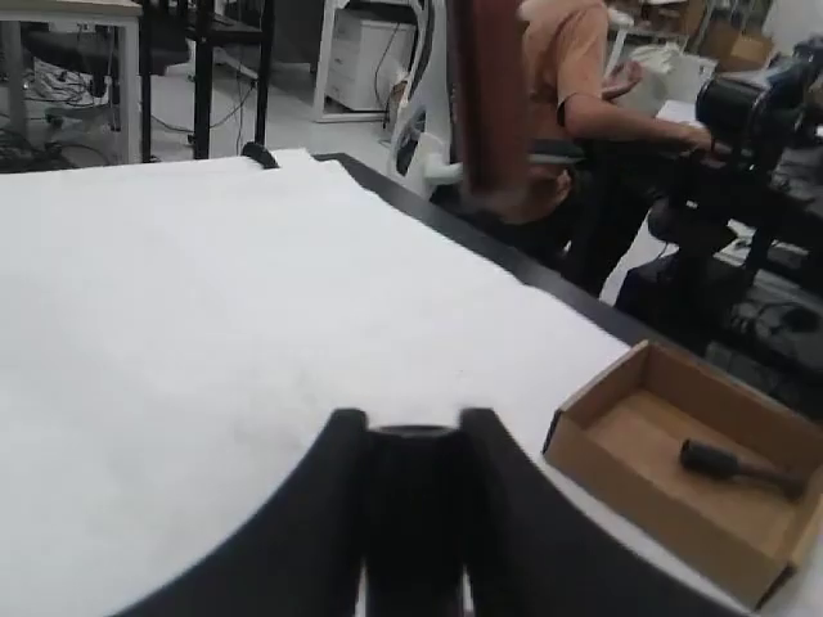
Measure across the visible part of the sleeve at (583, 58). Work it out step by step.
Real size ~ 10.9 cm
Opposite edges: (554, 56), (603, 60)
Size in pixels = sqrt((603 - 554)**2 + (60 - 56)**2) = 49 px
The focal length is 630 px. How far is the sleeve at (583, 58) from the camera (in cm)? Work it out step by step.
Depth = focal length * real size / size in pixels = 630 * 10.9 / 49 = 140.1 cm
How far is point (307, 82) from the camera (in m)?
4.20
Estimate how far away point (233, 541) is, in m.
0.07
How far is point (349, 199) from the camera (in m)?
0.77
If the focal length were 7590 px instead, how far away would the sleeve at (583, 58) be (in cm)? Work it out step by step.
Depth = focal length * real size / size in pixels = 7590 * 10.9 / 49 = 1688.4 cm
